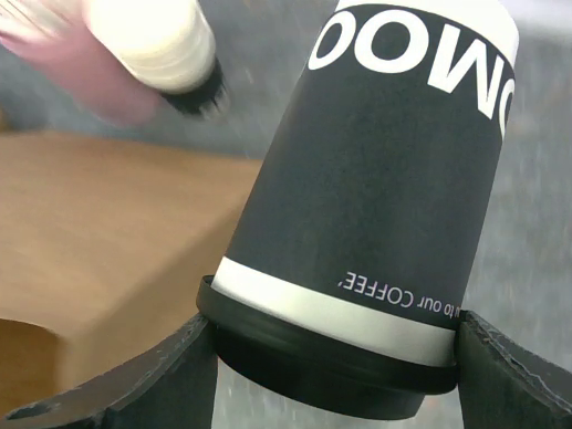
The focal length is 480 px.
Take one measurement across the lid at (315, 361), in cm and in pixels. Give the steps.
Physical size: about 6.2 cm
Edge pixels: (209, 322), (420, 400)
Size in the image = sqrt((420 - 209)^2 + (400 - 322)^2) = 225 px
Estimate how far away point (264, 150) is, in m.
0.547
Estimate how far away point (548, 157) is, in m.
0.529
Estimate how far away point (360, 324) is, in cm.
11.8
